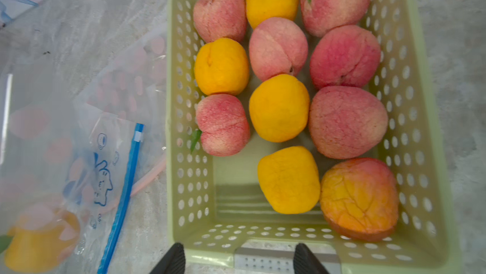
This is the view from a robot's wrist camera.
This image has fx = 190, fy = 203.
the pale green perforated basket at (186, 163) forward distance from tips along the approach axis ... 4.6 inches
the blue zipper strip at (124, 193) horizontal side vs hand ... left
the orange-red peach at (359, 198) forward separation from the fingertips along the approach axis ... 2.3 inches
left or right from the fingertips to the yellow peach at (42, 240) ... left
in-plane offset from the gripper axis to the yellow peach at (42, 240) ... left by 7.8 inches, then down by 3.1 inches
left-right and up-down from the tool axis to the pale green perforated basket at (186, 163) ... left by 2.4 inches, then down by 1.0 inches
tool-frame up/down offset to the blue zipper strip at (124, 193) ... down by 4.4 inches
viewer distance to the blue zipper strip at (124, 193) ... 11.9 inches
